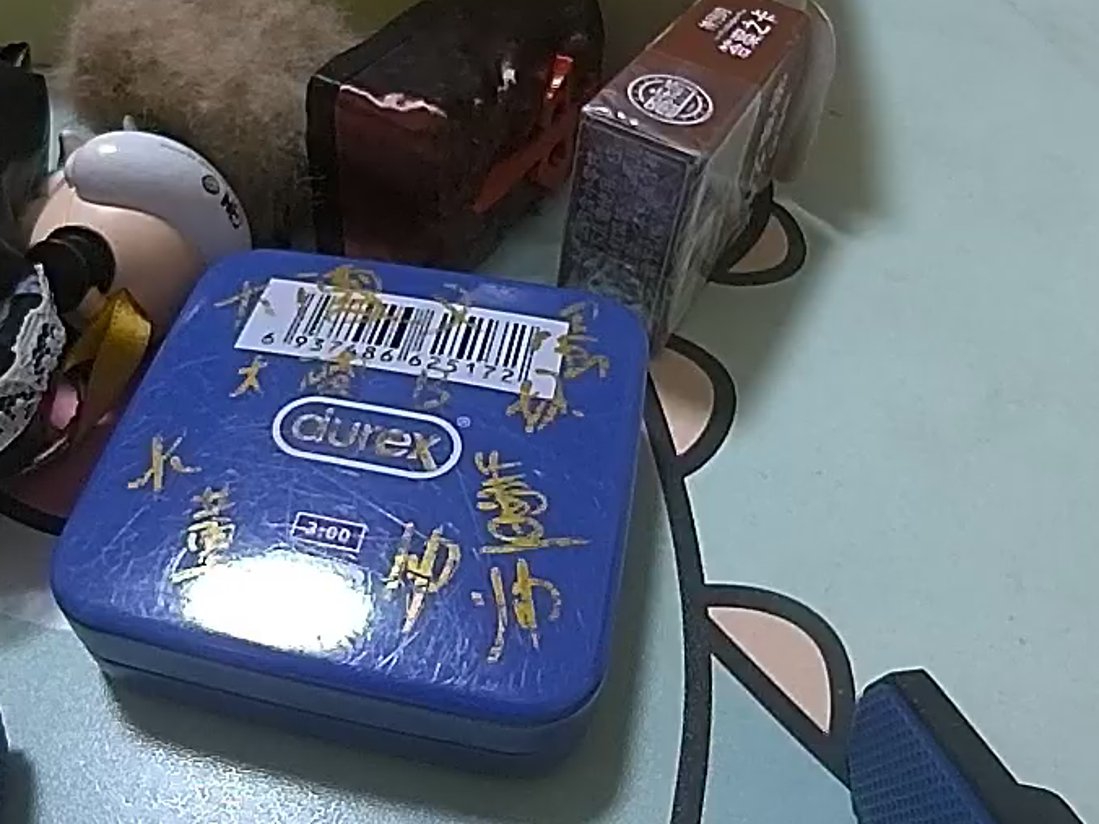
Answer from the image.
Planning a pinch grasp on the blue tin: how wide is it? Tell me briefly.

The width across the blue tin works out to 0.064 m.

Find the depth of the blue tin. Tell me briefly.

In this image, the depth of the blue tin is roughly 0.115 m.

